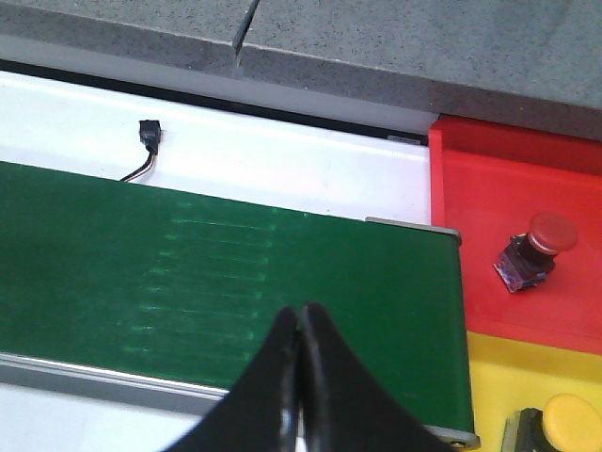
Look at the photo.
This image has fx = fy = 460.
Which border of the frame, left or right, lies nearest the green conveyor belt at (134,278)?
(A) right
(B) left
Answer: B
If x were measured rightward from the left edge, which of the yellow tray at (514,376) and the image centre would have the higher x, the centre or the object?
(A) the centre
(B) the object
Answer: B
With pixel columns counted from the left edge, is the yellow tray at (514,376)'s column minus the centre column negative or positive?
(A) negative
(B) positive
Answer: B
